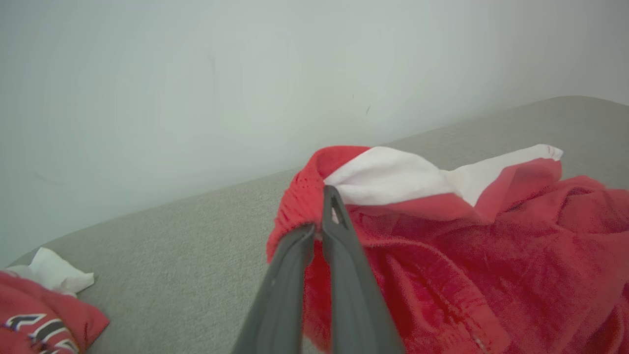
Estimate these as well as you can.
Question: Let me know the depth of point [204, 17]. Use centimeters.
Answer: 33.6

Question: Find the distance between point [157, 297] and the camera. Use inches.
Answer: 7.8

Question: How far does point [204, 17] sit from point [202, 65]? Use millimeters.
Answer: 66

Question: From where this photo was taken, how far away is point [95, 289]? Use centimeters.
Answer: 21.4

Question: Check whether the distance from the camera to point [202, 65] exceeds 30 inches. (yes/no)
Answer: no

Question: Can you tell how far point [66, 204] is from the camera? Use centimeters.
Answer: 39.9

